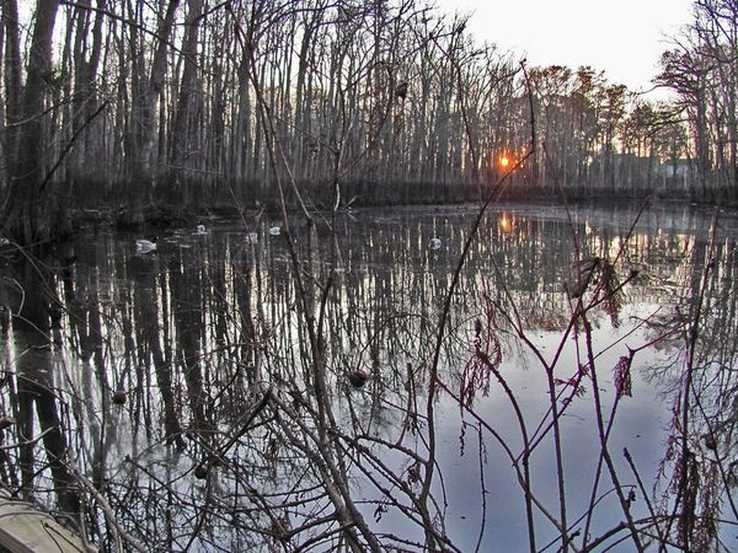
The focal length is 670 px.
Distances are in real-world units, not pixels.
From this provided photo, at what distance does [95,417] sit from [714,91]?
118 feet

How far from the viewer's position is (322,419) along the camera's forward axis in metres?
1.58

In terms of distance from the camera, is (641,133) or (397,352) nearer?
(397,352)

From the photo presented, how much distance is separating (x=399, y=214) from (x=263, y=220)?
23.5 ft

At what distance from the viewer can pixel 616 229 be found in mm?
17835

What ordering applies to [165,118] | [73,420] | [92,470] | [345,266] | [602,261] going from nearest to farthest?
[602,261], [92,470], [73,420], [345,266], [165,118]

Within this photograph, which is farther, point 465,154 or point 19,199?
point 465,154

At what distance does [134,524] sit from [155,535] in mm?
127

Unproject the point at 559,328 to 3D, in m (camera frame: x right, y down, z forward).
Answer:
(1.76, 0.48, 6.28)

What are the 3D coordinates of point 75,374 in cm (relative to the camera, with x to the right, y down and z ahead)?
(-206, 69, 468)

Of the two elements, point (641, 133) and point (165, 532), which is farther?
point (641, 133)

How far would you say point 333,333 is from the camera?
19.0ft

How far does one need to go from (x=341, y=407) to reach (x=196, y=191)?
18.9 meters

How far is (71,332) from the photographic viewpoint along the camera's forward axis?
19.8 ft

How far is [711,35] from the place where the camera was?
29.3 m

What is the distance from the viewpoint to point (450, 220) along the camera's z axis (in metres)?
22.3

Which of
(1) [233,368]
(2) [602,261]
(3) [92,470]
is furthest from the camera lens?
(1) [233,368]

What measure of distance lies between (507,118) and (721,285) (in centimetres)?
4239

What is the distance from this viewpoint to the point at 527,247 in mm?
13338

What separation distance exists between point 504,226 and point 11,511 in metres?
18.1

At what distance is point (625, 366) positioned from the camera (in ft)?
5.00

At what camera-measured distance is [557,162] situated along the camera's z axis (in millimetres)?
54536

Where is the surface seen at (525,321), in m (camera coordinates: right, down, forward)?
(1.51, 0.43, 6.51)
